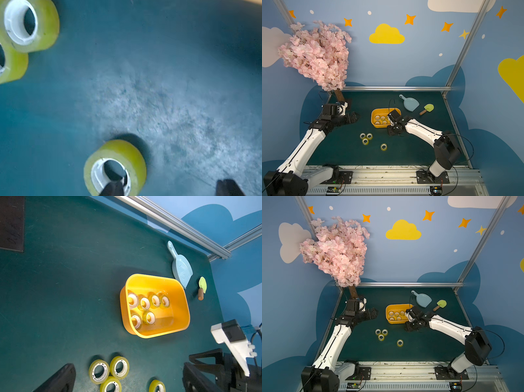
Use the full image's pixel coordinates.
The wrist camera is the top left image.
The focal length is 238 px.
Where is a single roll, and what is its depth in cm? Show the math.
Position in the image: (118, 155)
Edge pixels: (85, 162), (145, 180)
Apparent size = sqrt((145 - 85)^2 + (180 - 162)^2) = 63 px
Actual size ≈ 5.2 cm
Depth = focal length * actual size / apparent size = 238 * 5.2 / 63 = 19.6 cm
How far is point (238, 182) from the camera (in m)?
0.179
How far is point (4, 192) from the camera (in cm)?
25.6
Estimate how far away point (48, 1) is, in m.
0.203
